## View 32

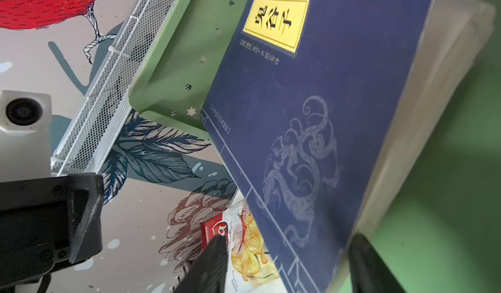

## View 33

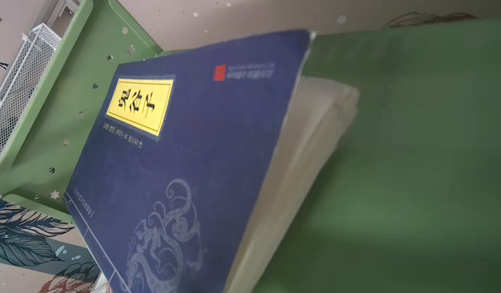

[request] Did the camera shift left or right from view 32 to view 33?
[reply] right
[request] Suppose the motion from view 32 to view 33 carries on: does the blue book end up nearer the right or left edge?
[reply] left
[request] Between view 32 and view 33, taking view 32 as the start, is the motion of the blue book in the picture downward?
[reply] yes
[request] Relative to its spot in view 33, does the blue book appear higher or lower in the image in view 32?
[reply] higher
